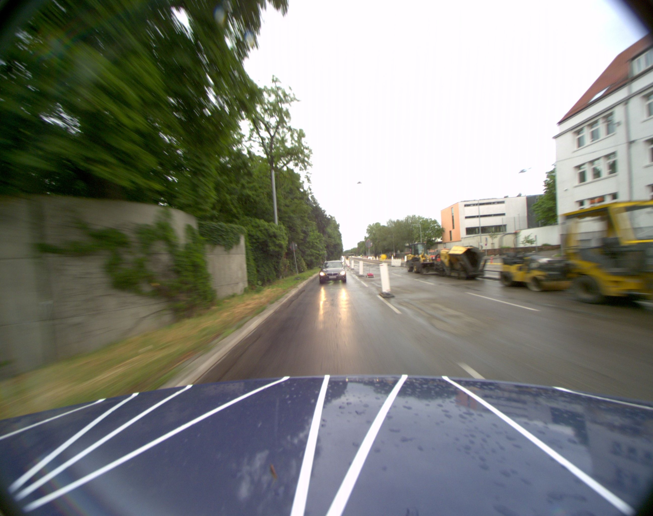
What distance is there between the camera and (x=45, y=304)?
5469 mm

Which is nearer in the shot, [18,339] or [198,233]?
[18,339]

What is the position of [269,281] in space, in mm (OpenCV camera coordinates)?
(-4438, 1602, 17624)

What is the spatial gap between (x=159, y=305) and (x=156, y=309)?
0.36 feet

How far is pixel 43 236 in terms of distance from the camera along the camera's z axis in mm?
5462

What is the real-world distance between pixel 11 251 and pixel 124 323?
2.77 metres

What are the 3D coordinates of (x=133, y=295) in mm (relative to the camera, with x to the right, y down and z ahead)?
(-5420, 971, 6397)

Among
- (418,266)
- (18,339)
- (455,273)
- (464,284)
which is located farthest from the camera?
(418,266)

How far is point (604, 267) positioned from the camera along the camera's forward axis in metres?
5.98

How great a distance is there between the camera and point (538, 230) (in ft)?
148

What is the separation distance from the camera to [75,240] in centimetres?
568

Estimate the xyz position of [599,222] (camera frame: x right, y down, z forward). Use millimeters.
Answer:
(8179, -1159, 6902)

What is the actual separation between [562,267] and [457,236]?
62.1 meters

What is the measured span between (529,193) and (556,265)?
68625 millimetres

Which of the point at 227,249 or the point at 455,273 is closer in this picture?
the point at 227,249

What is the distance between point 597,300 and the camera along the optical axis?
20.1 feet

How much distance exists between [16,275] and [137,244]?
90.8 inches

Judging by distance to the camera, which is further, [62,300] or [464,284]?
[464,284]

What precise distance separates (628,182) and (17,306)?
37.8m

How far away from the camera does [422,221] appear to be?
69888 millimetres

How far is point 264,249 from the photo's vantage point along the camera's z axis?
16.0 m

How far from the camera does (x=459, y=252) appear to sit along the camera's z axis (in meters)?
13.4

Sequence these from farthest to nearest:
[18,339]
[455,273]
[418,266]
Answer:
1. [418,266]
2. [455,273]
3. [18,339]
